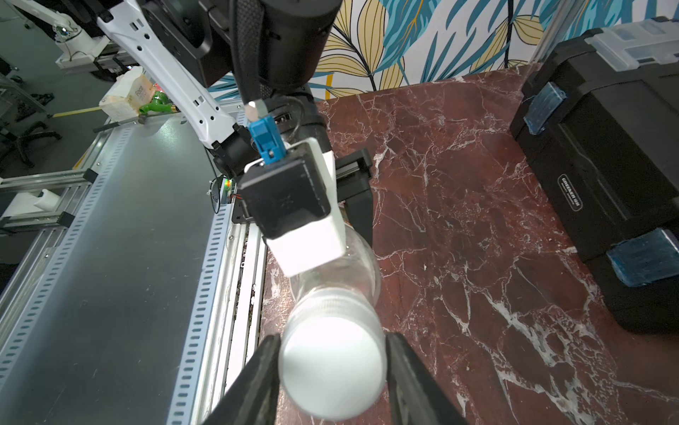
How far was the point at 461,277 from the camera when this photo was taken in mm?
406

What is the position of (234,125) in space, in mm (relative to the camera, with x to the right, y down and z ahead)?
(-176, -140, 427)

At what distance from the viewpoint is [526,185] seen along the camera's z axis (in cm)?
46.4

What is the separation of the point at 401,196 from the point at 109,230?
67.9cm

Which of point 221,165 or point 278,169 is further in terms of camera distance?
point 221,165

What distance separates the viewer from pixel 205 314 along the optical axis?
17.37 inches

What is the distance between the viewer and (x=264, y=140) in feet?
0.313

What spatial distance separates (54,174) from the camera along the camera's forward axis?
66.2cm

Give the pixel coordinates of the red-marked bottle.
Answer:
(361,268)

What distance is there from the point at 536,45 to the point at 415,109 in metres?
0.378

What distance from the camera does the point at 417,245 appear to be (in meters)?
0.443

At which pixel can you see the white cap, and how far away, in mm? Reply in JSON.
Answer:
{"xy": [330, 371], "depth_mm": 80}

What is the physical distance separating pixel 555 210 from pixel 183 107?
0.661m

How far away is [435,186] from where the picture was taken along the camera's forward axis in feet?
1.629

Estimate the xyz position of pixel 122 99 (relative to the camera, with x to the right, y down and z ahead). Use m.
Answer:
(-0.628, -0.303, 0.709)

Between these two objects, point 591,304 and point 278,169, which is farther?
point 591,304

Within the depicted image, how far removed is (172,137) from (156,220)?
0.260m

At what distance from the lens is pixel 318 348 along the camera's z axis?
79mm

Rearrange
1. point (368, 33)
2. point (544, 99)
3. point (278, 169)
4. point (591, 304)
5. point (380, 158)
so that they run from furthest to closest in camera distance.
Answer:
point (368, 33) > point (380, 158) > point (544, 99) > point (591, 304) > point (278, 169)
